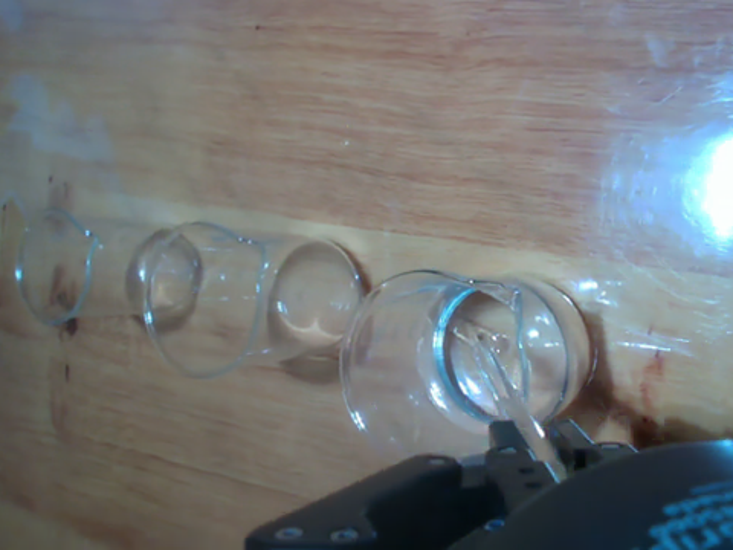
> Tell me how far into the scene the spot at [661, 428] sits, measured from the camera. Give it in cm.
33.6
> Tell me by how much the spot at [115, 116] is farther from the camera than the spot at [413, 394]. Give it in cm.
14.7
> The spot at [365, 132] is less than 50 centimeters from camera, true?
yes
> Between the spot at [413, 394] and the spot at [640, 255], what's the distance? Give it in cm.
14.8
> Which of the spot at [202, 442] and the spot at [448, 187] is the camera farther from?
spot at [202, 442]
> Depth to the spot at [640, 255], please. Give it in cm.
34.0
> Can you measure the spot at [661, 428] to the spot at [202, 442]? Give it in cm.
31.3
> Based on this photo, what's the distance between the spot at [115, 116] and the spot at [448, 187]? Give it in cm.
28.8
